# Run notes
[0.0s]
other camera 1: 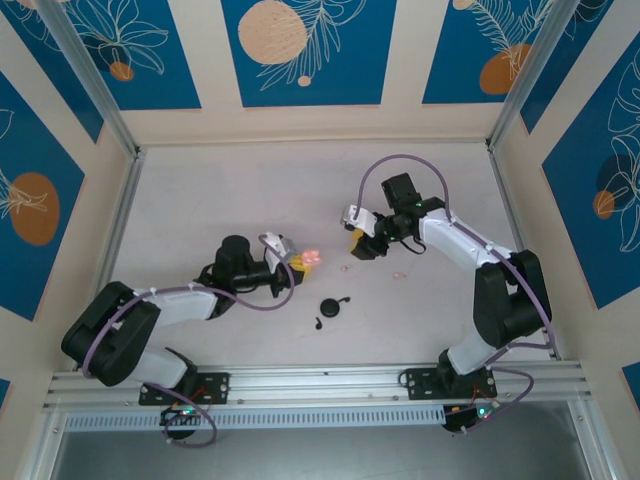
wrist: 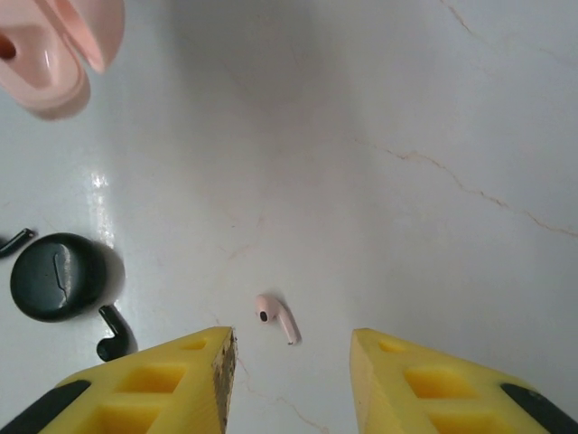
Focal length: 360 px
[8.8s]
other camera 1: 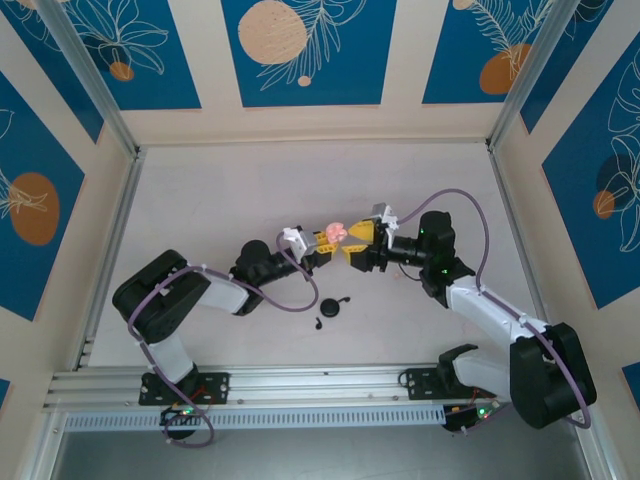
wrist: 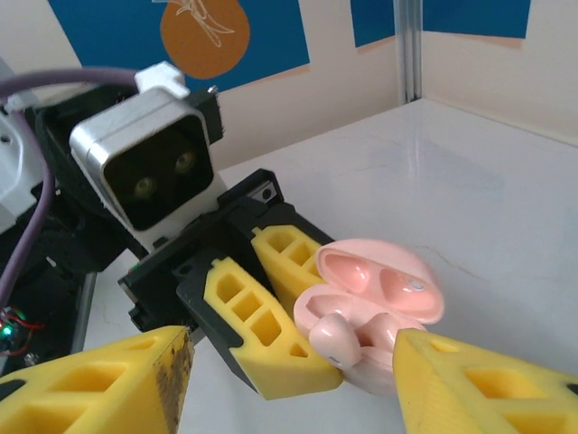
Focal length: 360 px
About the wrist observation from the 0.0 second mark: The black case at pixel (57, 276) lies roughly 15.7 cm from the fingertips.
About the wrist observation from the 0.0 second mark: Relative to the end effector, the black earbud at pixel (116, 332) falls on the left.
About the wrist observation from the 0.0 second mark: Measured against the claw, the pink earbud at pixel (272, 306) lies left.
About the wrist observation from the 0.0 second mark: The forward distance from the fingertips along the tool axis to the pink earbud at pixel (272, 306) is 8.7 cm.
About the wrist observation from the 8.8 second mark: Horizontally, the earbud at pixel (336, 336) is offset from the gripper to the right.
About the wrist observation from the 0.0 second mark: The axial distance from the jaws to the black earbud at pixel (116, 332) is 7.7 cm.
